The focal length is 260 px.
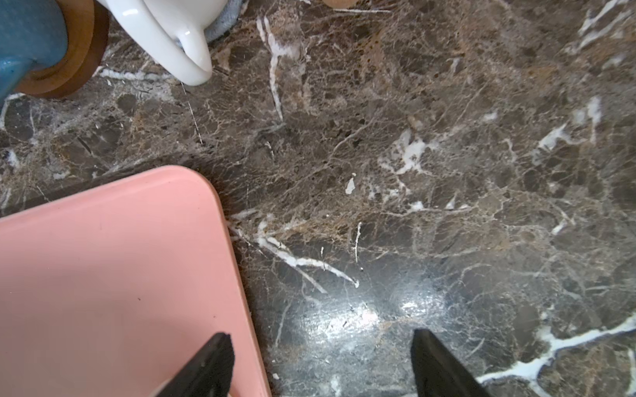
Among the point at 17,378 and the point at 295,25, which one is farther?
the point at 17,378

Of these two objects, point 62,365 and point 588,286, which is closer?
point 588,286

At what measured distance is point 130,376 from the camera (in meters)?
0.217

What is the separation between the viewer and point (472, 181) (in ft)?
0.580

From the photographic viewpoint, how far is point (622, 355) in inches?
6.71

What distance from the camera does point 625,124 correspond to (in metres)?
0.162

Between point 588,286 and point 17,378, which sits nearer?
point 588,286

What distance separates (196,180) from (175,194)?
2.6cm

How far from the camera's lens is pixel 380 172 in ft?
0.606

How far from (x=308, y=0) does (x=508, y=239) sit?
208mm

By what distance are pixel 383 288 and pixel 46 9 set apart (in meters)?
0.299

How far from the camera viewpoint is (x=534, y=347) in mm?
178

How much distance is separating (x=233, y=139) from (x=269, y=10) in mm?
91

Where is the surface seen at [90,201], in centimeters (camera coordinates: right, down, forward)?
(-17.9, 0.2, 21.0)

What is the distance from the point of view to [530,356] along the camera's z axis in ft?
0.585

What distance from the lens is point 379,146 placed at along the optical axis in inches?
7.23

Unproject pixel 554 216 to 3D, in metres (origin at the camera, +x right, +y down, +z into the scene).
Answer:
(0.158, 0.011, 0.171)

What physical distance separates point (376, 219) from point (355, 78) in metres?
0.095

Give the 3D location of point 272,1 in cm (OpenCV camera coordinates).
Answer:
(-3.3, -13.3, 18.8)

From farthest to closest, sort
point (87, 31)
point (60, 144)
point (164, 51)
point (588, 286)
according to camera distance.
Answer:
point (60, 144) → point (87, 31) → point (588, 286) → point (164, 51)

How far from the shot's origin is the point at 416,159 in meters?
0.181

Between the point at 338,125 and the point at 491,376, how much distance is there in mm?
199

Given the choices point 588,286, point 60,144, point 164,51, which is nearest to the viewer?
point 164,51
